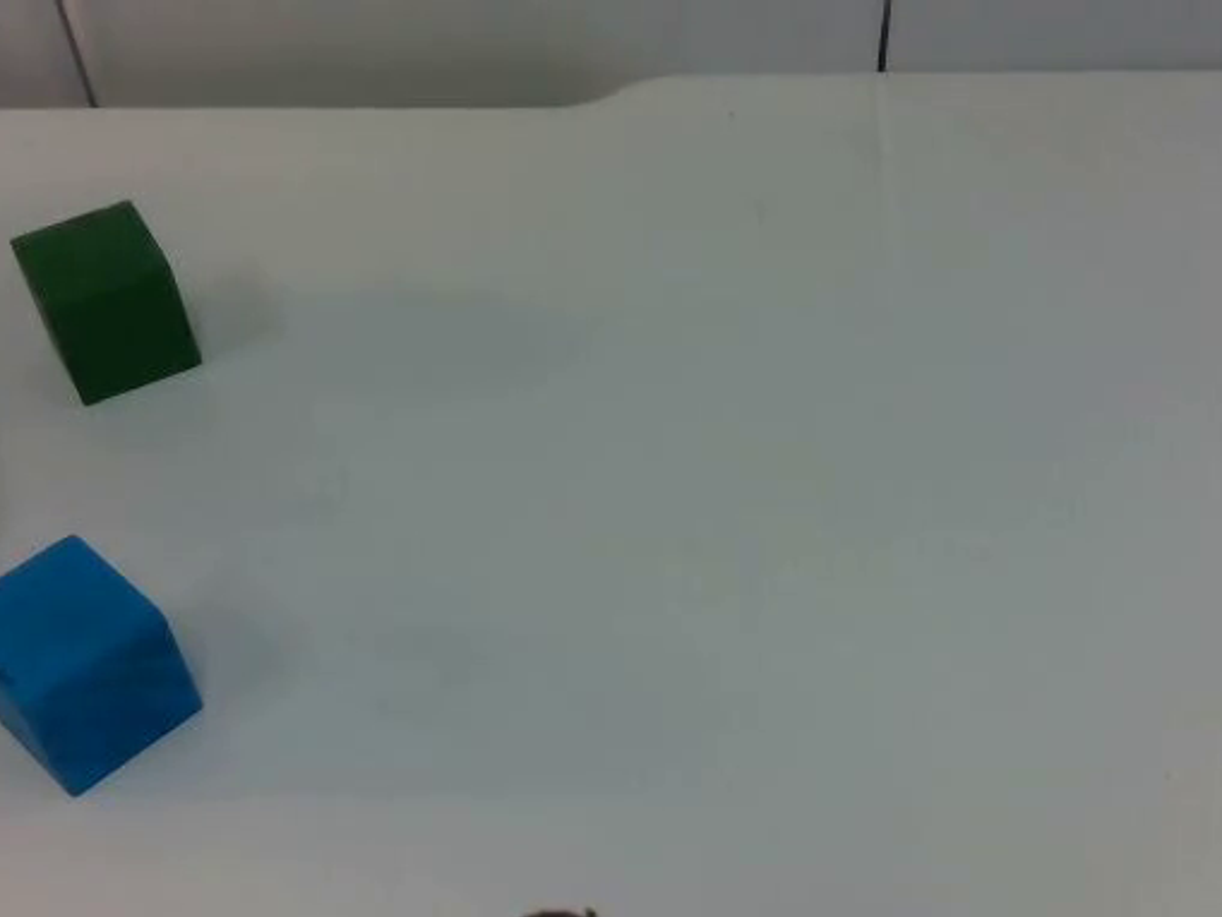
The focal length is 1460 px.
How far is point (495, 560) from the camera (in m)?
0.522
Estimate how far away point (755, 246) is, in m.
0.636
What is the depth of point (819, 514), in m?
0.533
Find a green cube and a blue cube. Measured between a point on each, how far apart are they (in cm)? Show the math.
Green cube: at (94, 270), depth ≈ 55.2 cm
Blue cube: at (73, 658), depth ≈ 43.6 cm
Difference across the image ≈ 14.7 cm
Depth difference = 55.2 − 43.6 = 11.6 cm
Distance = √(difference across the image² + depth difference²) = √(14.7² + 11.6²) = 18.7 cm
